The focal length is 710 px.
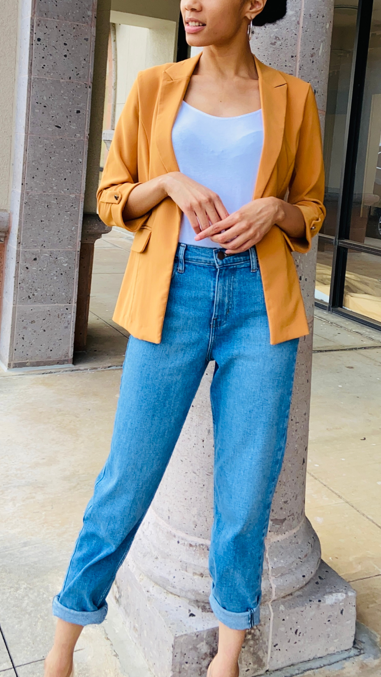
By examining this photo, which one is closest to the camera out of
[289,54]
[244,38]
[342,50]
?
[244,38]

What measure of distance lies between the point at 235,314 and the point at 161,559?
38.6 inches

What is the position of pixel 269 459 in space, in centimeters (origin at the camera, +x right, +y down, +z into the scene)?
(20, 30, 177)

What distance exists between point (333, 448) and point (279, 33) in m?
2.52

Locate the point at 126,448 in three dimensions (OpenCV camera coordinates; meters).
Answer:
(-0.16, 0.27, 1.76)

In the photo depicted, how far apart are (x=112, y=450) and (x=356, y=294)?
5819 mm

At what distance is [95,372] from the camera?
4953 mm

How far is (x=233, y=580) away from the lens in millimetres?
1856

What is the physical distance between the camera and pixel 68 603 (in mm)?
1838

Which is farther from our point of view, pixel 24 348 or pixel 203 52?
pixel 24 348

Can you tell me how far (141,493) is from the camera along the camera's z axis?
1785 millimetres

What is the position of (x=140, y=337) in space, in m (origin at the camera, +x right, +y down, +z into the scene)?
(-0.12, 0.00, 1.71)

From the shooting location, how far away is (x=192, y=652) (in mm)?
2067

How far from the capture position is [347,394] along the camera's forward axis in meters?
4.88

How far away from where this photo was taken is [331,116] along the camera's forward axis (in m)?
7.43

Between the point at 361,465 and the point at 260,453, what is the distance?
2.20 m

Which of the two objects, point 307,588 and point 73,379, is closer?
point 307,588

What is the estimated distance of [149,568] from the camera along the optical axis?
2.26 m

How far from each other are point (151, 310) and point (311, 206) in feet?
1.68

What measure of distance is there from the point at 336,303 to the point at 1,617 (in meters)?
5.66

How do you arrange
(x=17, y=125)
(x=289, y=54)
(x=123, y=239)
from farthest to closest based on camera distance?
(x=123, y=239) > (x=17, y=125) > (x=289, y=54)

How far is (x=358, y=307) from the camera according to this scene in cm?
726

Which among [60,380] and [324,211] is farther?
[60,380]
